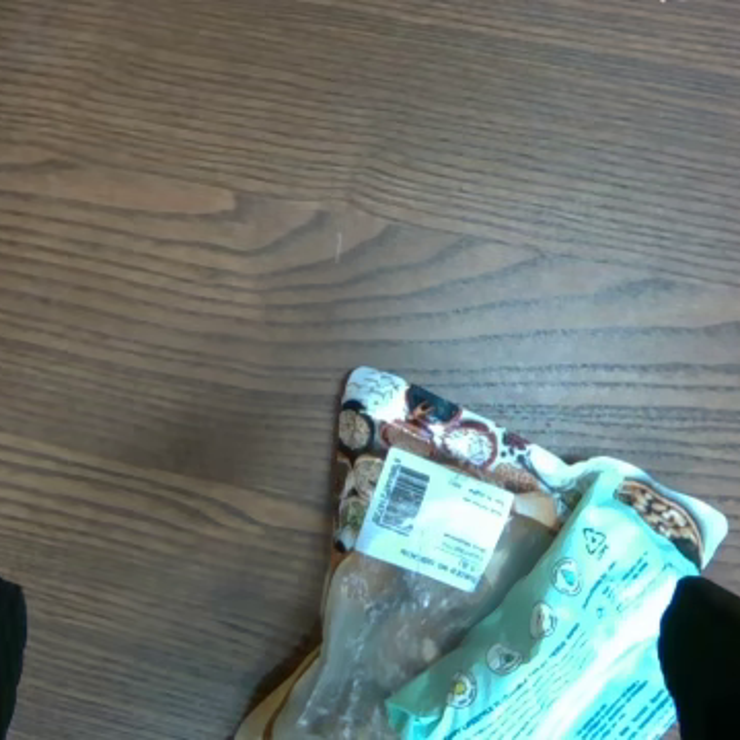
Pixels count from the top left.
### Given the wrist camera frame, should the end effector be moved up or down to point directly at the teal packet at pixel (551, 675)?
down

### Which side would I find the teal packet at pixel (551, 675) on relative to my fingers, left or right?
right

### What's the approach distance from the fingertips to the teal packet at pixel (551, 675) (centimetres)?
8.4 centimetres

